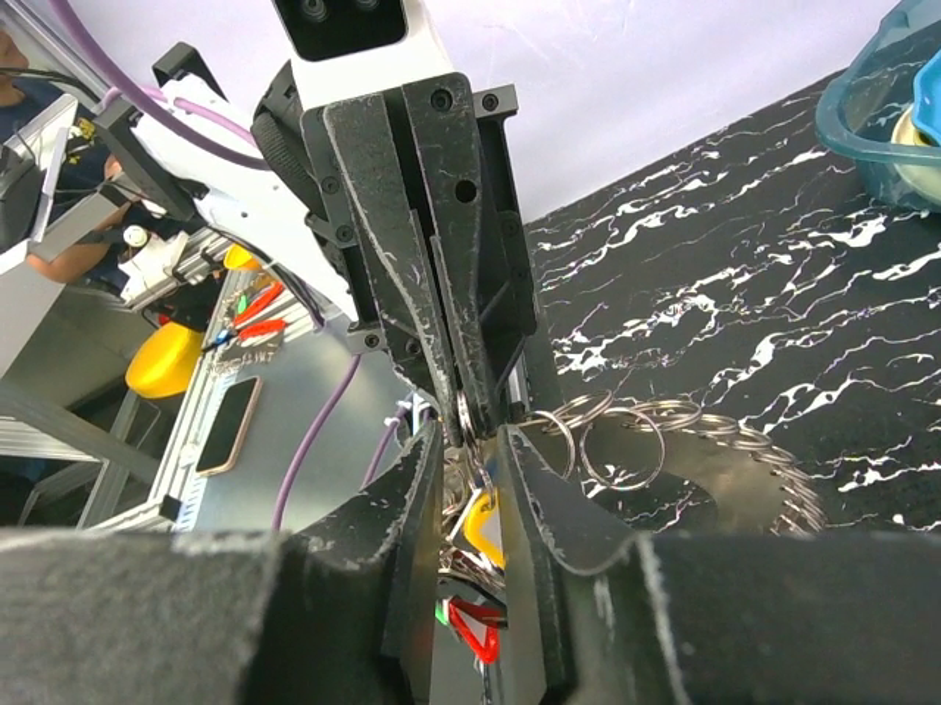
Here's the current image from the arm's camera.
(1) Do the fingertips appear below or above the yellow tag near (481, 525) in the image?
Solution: above
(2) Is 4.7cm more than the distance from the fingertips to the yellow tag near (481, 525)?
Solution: yes
